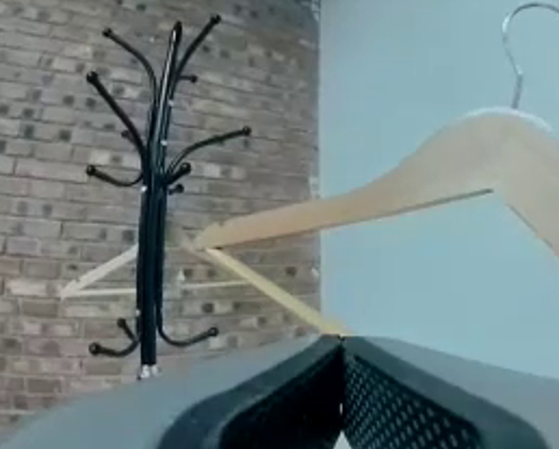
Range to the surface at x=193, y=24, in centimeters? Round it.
110 cm
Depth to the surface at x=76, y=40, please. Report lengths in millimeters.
932 mm
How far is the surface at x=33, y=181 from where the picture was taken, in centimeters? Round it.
88 cm
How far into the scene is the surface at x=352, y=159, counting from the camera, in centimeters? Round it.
110 cm
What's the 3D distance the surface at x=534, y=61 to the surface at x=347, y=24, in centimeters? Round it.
82 cm
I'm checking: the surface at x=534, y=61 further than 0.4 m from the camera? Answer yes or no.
yes
